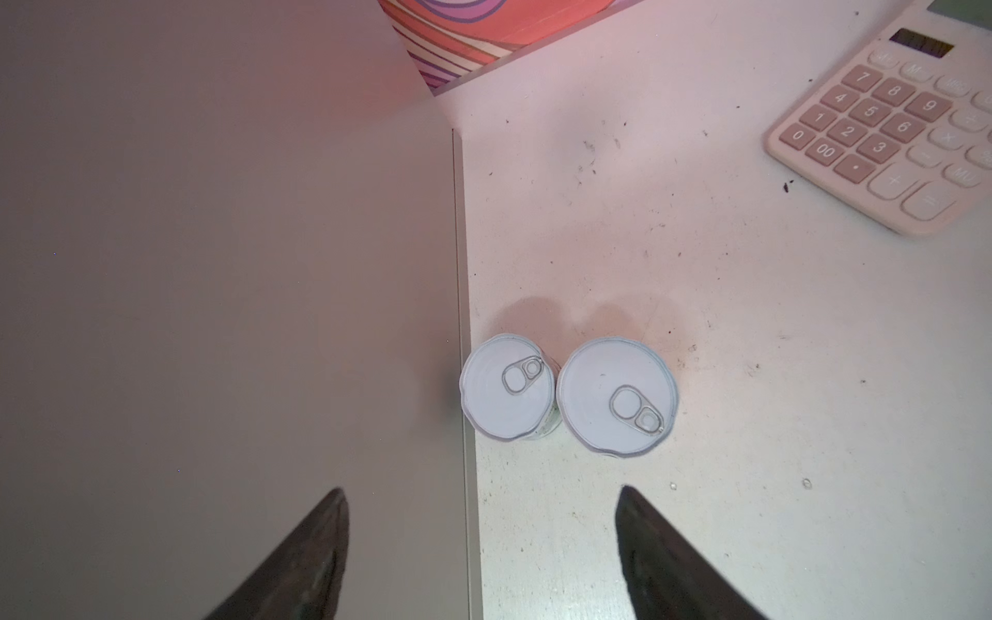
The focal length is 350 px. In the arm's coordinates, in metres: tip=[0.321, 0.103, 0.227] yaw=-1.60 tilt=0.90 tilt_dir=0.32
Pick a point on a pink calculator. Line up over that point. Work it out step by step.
Pink calculator: pixel (886, 136)
Spot straight below the gripper: (581, 467)
Offset right in the picture: about 0.234 m
Offset up in the picture: about 0.203 m
Picture right, in the arm's axes = (cos(yaw), sin(yaw)) = (cos(-1.60), sin(-1.60)) = (-0.029, -1.000)
Picture up, in the arm's axes = (-sin(yaw), cos(yaw)) = (1.000, -0.029)
Move = offset right * picture right + offset up * picture up = 0.234 * (-0.029, -1.000) + 0.203 * (1.000, -0.029) = (0.196, -0.240) m
Target = tip + move = (0.321, 0.103) + (0.196, -0.240) = (0.517, -0.137) m
Length of the move = sqrt(0.196^2 + (-0.240)^2) = 0.310 m
Lined up already (within 0.02 m)? 0.310 >= 0.02, so no
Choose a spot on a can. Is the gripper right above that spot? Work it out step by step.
Can: pixel (508, 373)
Spot straight below the gripper: (581, 467)
Offset right in the picture: about -0.039 m
Offset up in the picture: about 0.064 m
Picture right, in the arm's axes = (cos(yaw), sin(yaw)) = (cos(-1.60), sin(-1.60)) = (-0.029, -1.000)
Picture up, in the arm's axes = (-sin(yaw), cos(yaw)) = (1.000, -0.029)
Move = offset right * picture right + offset up * picture up = -0.039 * (-0.029, -1.000) + 0.064 * (1.000, -0.029) = (0.065, 0.037) m
Target = tip + move = (0.321, 0.103) + (0.065, 0.037) = (0.386, 0.140) m
Length of the move = sqrt(0.065^2 + 0.037^2) = 0.075 m
Lined up (within 0.02 m)? 0.075 >= 0.02, so no
